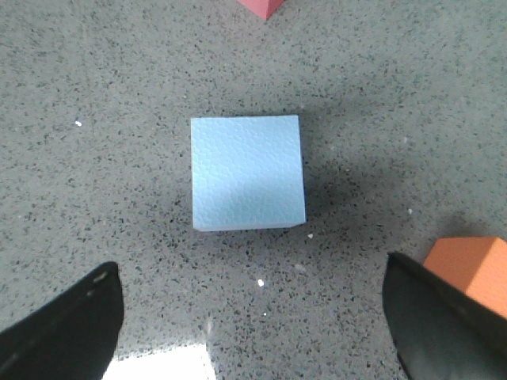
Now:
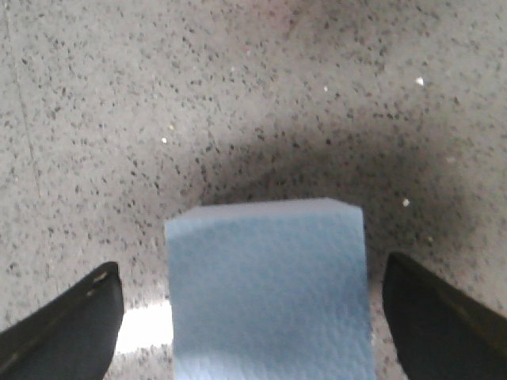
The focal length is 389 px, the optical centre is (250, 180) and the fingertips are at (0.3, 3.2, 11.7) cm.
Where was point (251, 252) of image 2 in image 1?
[237, 136]
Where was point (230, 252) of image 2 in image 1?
[226, 135]
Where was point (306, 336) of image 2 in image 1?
[266, 180]
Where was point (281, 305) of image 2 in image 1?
[253, 164]
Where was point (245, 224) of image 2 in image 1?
[234, 122]
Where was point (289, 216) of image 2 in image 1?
[257, 118]
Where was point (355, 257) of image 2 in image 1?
[293, 141]
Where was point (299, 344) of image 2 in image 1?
[263, 184]
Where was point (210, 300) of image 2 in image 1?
[214, 160]
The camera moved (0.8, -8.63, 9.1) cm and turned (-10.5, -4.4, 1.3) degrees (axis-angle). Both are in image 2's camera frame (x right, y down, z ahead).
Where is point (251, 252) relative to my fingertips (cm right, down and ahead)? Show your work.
Match in image 1: (237, 136)
Lens distortion: small
Without the rotation = (237, 136) rotated by (10.5, 4.4, -1.3) degrees = (265, 61)
Shift in y = 61 - 252 = -191 px
Pixels from centre = 61 - 180 = -119 px
Depth = (focal length · move down - pixels from centre · move ahead) / shift = (389 · (-8.63) - (-119) · 9.1) / (-191) = (-3357.07 - (-1082.9)) / (-191) = -2274.17 / (-191) = 11.9 cm
Right of the camera = (x - centre x) · depth / focal length = (251 - 250) · 11.9 / 389 = 0.0 cm
Down from the camera = (y - centre y) · depth / focal length = (252 - 180) · 11.9 / 389 = 2.2 cm
From the fingertips = (right, down, depth) - fingertips = (0.0, 2.2, 11.9) - (0.3, 3.2, 11.7) = (-0.3, -1.0, 0.2) cm
Between the fingers? maybe
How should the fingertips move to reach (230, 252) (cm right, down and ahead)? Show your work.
Match in image 1: (226, 135)
Lens distortion: small
Without the rotation = (226, 135) rotated by (10.5, 4.4, -1.3) degrees = (254, 61)
Shift in y = 61 - 252 = -191 px
Pixels from centre = 61 - 180 = -119 px
Depth = (focal length · move down - pixels from centre · move ahead) / shift = (389 · (-8.63) - (-119) · 9.1) / (-191) = (-3357.07 - (-1082.9)) / (-191) = -2274.17 / (-191) = 11.9 cm
Right of the camera = (x - centre x) · depth / focal length = (230 - 250) · 11.9 / 389 = -0.6 cm
Down from the camera = (y - centre y) · depth / focal length = (252 - 180) · 11.9 / 389 = 2.2 cm
From the fingertips = (right, down, depth) - fingertips = (-0.6, 2.2, 11.9) - (0.3, 3.2, 11.7) = (-0.9, -1.0, 0.2) cm
Between the fingers? maybe
